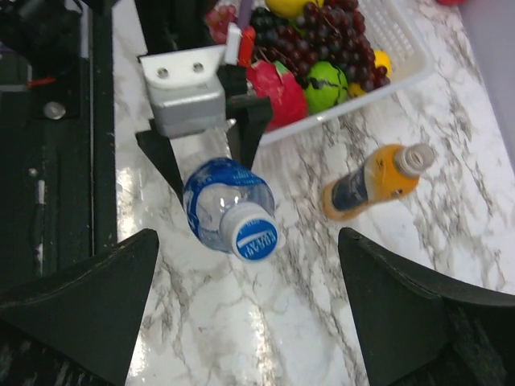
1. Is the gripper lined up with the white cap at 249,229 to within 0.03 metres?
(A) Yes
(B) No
(A)
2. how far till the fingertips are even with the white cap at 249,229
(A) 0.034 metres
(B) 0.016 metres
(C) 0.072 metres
(B)
